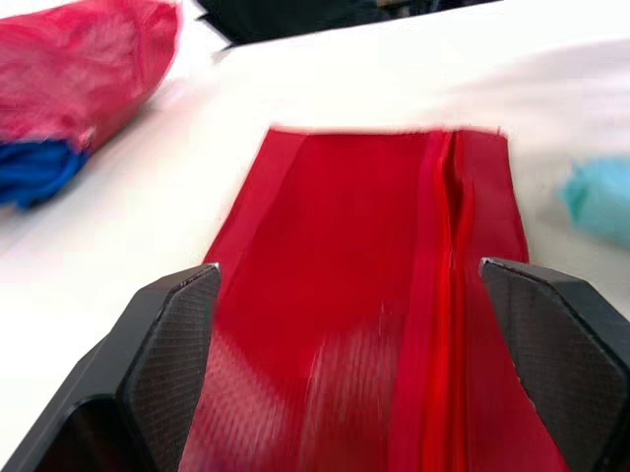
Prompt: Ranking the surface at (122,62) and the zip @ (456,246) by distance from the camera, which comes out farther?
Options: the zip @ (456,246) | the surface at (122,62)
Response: the surface at (122,62)

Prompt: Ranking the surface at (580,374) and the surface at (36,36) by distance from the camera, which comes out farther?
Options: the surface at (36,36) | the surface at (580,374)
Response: the surface at (36,36)

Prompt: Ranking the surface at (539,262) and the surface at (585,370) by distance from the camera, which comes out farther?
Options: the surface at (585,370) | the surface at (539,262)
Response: the surface at (539,262)

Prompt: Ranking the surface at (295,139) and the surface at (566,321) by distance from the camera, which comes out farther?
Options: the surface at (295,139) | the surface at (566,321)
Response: the surface at (295,139)

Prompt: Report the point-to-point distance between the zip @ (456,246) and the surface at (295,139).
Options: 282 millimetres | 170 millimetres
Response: 170 millimetres

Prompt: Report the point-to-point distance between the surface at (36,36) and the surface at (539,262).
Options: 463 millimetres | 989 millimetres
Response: 463 millimetres

